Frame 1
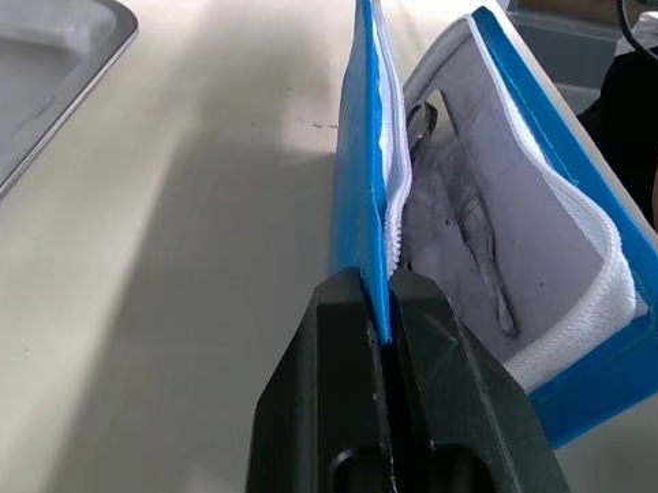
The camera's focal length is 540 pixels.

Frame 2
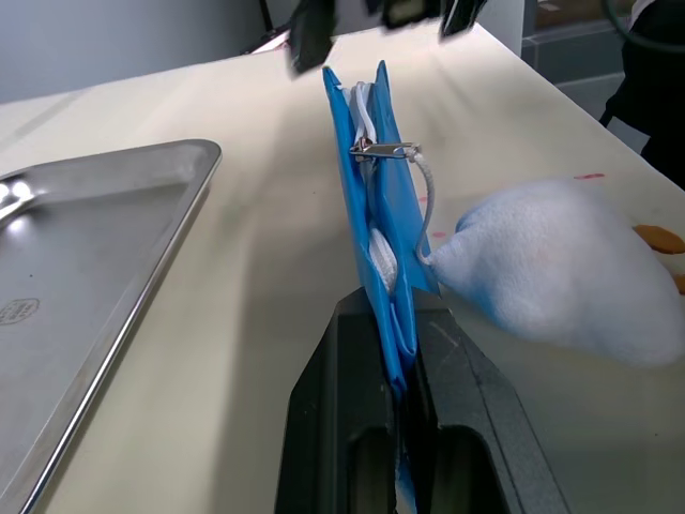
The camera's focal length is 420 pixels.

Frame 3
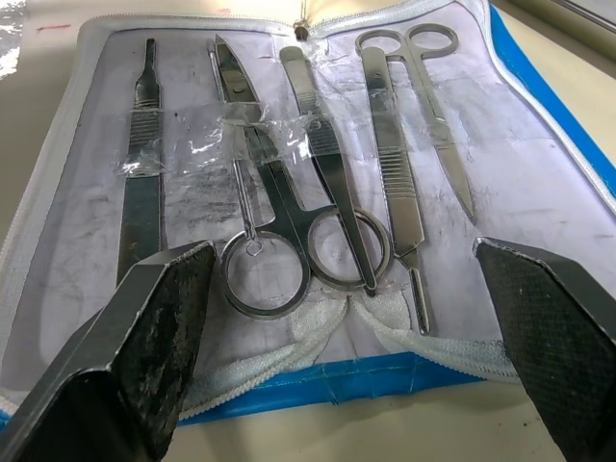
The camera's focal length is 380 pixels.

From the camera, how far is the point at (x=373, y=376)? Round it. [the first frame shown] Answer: 7 centimeters
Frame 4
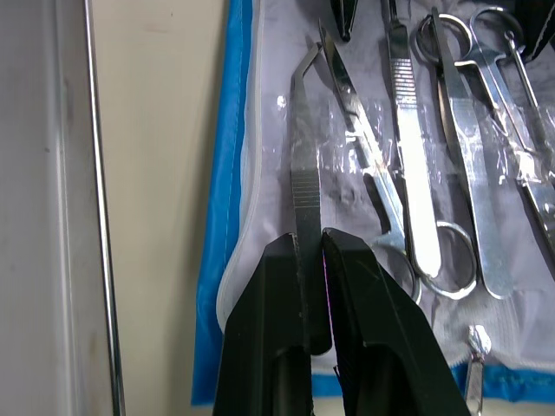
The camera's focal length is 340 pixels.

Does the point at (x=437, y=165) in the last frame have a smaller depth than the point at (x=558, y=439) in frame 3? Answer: no
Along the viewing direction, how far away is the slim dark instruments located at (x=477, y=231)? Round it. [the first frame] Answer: 13 centimeters
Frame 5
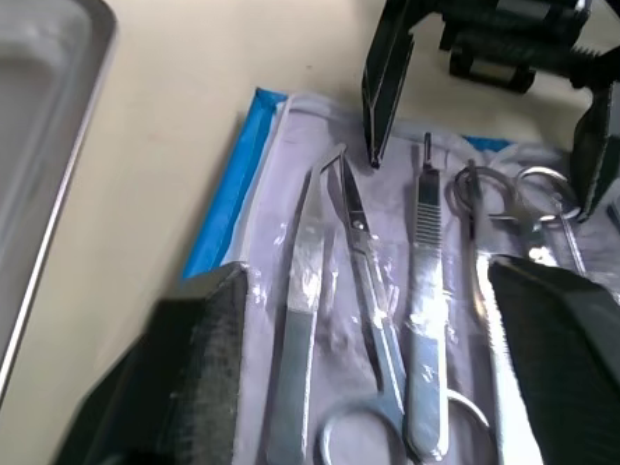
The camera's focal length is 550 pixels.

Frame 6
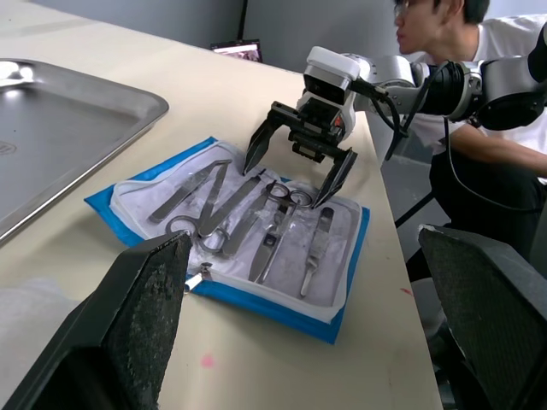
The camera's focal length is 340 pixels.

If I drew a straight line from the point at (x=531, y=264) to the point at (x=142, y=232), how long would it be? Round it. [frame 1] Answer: 13 centimeters
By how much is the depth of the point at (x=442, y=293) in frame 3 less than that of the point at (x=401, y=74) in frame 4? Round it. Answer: 4 centimeters
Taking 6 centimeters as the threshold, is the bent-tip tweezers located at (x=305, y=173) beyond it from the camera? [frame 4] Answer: yes
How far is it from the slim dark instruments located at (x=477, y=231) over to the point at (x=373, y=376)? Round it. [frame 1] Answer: 8 centimeters
